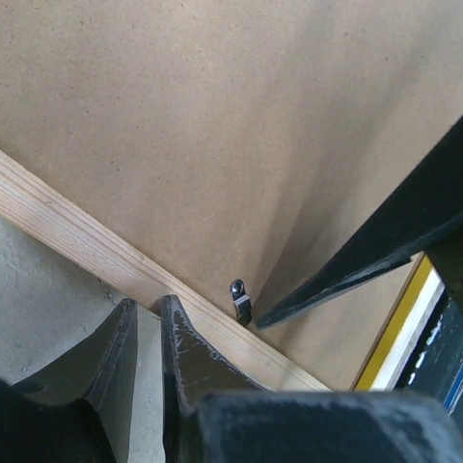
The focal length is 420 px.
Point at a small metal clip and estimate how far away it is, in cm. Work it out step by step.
Position in the image: (241, 298)
Endpoints: (237, 279), (246, 325)
Size in pixels = sqrt((246 - 237)**2 + (325 - 279)**2) = 47 px
Real size ~ 2.2 cm
Depth = focal length * real size / size in pixels = 420 * 2.2 / 47 = 19.7 cm
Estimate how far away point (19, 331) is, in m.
0.144
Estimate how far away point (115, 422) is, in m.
0.080
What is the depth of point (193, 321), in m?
0.160
